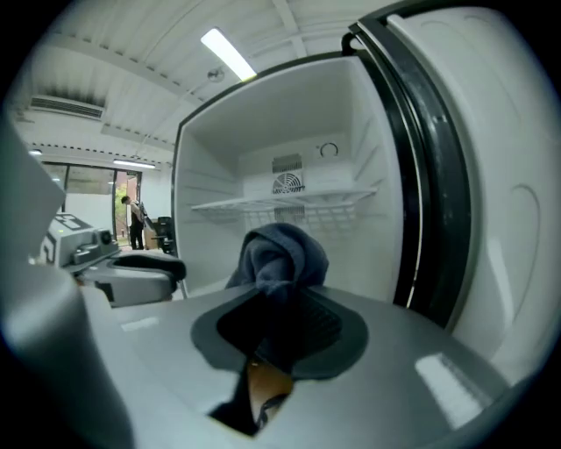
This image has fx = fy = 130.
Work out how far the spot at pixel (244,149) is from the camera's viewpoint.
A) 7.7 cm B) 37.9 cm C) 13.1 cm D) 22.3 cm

B

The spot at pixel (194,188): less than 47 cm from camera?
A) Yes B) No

A

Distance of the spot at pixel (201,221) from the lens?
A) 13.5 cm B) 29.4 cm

B

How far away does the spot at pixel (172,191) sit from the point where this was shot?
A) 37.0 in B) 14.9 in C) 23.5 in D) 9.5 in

D

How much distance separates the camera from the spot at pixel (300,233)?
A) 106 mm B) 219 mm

A

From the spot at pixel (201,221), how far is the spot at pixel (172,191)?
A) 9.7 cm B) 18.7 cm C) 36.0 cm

A

